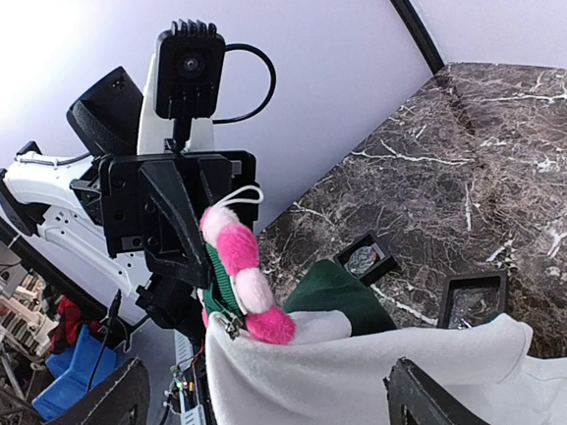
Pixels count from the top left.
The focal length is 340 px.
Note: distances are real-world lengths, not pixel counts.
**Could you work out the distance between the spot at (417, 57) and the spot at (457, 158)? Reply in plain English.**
Measured point to point, the spot at (417, 57) and the spot at (457, 158) are 39.4 centimetres apart.

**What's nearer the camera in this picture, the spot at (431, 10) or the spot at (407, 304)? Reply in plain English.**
Looking at the spot at (431, 10) and the spot at (407, 304), what sits nearer the lens is the spot at (407, 304).

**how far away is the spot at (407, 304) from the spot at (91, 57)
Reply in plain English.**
The actual distance between the spot at (91, 57) and the spot at (407, 304) is close to 66.5 centimetres.

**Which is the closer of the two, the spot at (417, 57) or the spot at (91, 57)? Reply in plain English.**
Comparing how far the spot at (417, 57) and the spot at (91, 57) are from the camera, the nearer is the spot at (91, 57).

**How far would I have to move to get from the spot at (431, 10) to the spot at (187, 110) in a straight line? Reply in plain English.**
The estimated distance from the spot at (187, 110) to the spot at (431, 10) is 71.5 centimetres.

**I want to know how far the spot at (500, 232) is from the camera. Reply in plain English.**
The spot at (500, 232) is at a depth of 33.6 centimetres.

